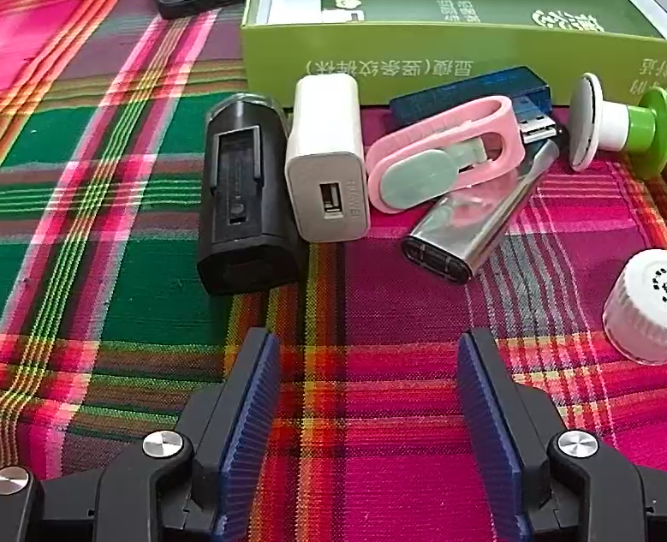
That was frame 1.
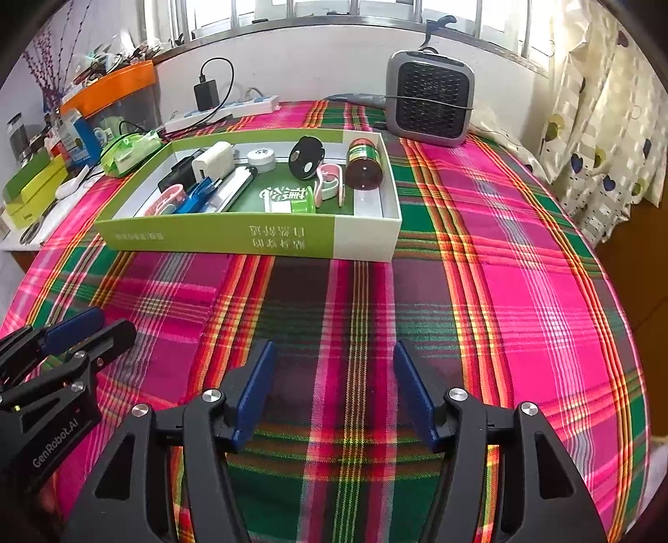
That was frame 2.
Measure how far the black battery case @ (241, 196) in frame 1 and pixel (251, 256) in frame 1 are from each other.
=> 1.8 cm
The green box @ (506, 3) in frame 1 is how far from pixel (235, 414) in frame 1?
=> 24.5 cm
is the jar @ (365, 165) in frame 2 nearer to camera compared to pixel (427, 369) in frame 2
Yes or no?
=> No
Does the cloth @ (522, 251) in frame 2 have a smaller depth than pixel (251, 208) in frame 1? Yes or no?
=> No
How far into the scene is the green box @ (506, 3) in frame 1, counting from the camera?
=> 23.8 cm
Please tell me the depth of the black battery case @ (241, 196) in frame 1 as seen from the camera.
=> 14.0 cm
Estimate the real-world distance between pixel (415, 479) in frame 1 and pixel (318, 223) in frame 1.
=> 7.3 cm
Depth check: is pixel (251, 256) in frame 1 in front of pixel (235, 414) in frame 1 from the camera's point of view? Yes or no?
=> No
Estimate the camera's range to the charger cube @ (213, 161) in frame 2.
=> 19.8 cm
